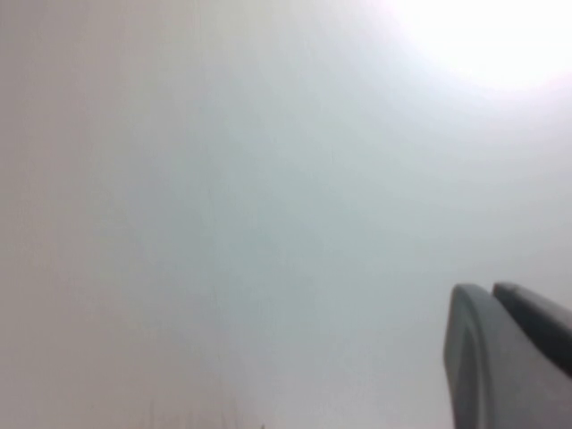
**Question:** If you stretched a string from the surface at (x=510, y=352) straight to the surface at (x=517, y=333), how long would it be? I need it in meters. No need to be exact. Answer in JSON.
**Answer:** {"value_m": 0.01}

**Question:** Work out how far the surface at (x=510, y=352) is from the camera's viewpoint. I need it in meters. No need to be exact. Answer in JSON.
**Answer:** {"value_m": 0.09}

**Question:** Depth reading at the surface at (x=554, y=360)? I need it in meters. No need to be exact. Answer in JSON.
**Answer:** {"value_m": 0.09}

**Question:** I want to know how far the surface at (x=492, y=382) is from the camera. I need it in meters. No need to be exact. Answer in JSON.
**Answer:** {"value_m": 0.08}

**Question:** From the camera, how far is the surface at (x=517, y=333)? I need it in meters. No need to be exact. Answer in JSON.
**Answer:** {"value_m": 0.10}

